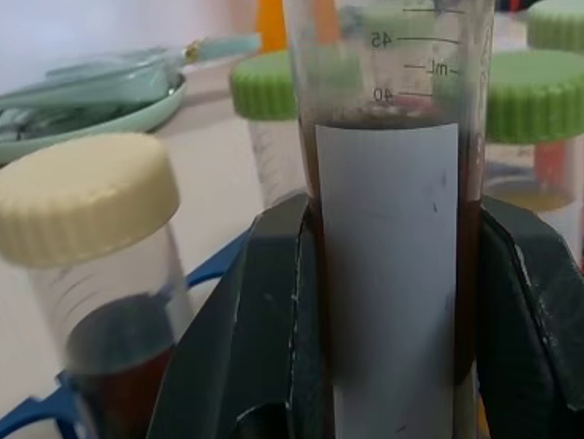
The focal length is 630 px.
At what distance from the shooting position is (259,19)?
0.615 meters

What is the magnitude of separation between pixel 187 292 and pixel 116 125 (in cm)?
36.9

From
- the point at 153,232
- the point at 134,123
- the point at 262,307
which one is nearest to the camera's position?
the point at 262,307

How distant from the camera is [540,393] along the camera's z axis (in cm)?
6.3

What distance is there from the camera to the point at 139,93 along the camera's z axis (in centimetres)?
49.7

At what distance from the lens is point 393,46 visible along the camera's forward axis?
71 millimetres

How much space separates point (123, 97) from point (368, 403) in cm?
44.7

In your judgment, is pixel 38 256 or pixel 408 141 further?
pixel 38 256

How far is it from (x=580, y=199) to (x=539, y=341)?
9.8cm

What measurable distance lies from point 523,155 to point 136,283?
8.8 cm

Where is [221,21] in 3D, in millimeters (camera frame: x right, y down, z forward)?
(-76, -214, 665)

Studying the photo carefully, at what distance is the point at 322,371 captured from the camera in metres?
0.091

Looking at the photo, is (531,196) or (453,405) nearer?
(453,405)

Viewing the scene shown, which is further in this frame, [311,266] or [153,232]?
[153,232]

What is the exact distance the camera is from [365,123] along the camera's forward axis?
0.074 metres

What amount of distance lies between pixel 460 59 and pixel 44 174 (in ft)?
0.297

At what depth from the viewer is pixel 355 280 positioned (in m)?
0.082

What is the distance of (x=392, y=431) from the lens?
8.8 cm

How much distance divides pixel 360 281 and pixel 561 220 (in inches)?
3.34

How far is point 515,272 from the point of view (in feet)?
0.240

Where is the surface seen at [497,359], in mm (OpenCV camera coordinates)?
(25, 17, 76)

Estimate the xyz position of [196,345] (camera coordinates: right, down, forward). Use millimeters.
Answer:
(-10, 13, 67)

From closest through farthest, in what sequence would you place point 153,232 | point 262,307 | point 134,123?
point 262,307 → point 153,232 → point 134,123
